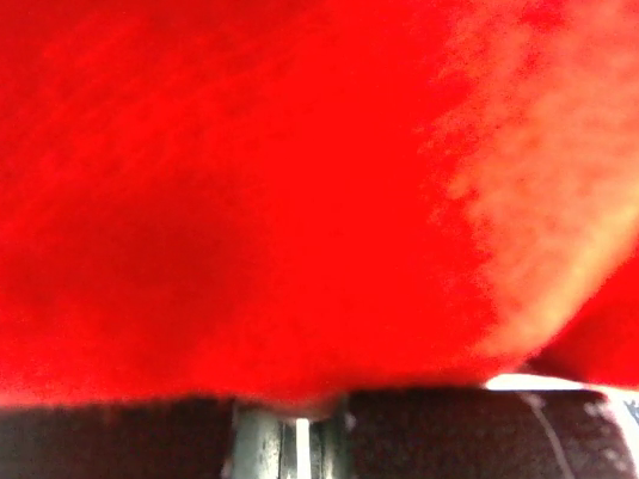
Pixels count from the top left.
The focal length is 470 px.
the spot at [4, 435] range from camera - 3.2 centimetres
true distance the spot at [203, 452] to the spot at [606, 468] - 2.7 centimetres
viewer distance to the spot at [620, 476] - 3.2 centimetres
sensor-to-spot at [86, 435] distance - 3.3 centimetres
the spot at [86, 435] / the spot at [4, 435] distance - 0.6 centimetres
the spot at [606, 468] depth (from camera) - 3.2 centimetres
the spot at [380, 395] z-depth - 3.4 centimetres
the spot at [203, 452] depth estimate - 3.2 centimetres
